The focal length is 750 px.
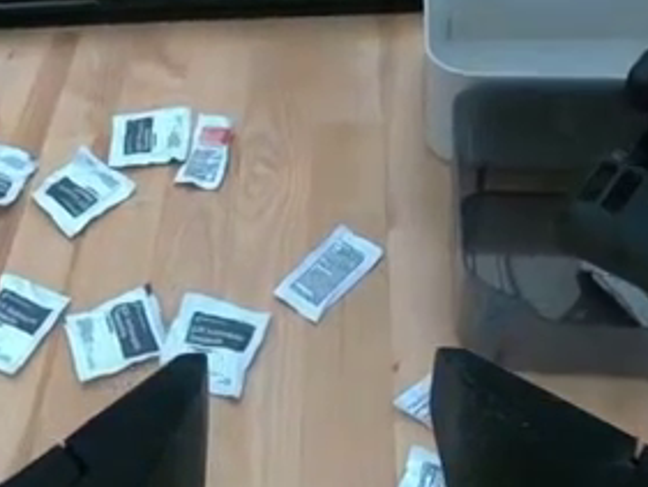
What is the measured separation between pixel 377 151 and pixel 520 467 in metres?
0.42

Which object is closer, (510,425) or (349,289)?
(510,425)

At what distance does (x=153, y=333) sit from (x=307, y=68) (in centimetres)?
23.9

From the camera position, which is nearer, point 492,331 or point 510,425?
point 510,425

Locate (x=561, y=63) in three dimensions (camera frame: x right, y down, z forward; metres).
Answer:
(0.163, -0.125, 0.541)

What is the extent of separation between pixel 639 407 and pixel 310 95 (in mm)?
286

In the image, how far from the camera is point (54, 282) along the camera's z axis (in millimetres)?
433

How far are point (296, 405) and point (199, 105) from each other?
24.0cm

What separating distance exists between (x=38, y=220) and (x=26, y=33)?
0.20 metres

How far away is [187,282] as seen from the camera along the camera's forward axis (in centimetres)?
43.3

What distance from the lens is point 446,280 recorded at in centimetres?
43.3

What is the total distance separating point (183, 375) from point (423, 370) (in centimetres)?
31.6

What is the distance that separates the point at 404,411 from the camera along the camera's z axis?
0.38 m

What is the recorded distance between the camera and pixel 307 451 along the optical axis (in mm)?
371

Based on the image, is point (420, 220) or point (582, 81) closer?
point (582, 81)

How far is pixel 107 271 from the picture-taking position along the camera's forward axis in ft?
1.44

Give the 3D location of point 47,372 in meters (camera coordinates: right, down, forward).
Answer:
(-0.153, 0.071, 0.398)

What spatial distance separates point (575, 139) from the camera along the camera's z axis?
1.445 feet

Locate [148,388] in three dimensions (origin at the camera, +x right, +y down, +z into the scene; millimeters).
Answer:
(-21, 18, 89)

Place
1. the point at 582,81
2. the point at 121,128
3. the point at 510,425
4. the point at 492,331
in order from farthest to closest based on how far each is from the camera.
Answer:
the point at 121,128
the point at 582,81
the point at 492,331
the point at 510,425

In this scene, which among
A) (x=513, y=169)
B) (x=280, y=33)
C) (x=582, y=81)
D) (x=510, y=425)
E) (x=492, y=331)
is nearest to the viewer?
(x=510, y=425)

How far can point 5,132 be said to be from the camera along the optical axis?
0.51m

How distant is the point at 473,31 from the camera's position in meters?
0.54
